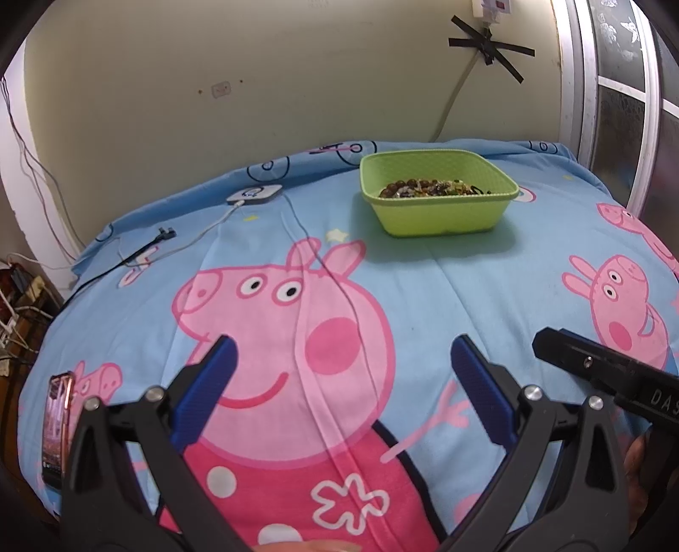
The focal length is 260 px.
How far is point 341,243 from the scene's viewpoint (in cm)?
27.8

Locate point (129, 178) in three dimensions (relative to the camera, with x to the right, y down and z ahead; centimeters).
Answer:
(-44.1, -18.8, 38.4)

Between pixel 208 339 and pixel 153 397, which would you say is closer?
pixel 153 397

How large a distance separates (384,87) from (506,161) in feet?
0.880

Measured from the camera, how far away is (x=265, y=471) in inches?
4.69

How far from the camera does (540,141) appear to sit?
411 millimetres

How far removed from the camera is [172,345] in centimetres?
20.1

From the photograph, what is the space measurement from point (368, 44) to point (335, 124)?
0.537ft

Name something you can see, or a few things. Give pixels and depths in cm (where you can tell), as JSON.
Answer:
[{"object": "lime-green plastic bin", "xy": [441, 212], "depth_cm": 23.2}, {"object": "black cable", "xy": [144, 251]}, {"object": "blue cartoon-pig blanket", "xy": [488, 289], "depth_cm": 19.7}, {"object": "phone", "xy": [57, 429]}]

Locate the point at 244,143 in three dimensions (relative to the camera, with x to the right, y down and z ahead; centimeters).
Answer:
(-17.3, -22.2, 40.3)

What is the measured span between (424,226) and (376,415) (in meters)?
0.182

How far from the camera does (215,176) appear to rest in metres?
0.428

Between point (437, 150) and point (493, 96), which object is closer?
point (437, 150)

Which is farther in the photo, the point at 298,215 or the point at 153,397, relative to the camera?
the point at 298,215

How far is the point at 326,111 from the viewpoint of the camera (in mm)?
389

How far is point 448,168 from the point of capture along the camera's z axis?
1.138 feet

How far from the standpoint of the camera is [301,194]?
394 millimetres

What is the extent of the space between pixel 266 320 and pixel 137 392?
14.7 cm
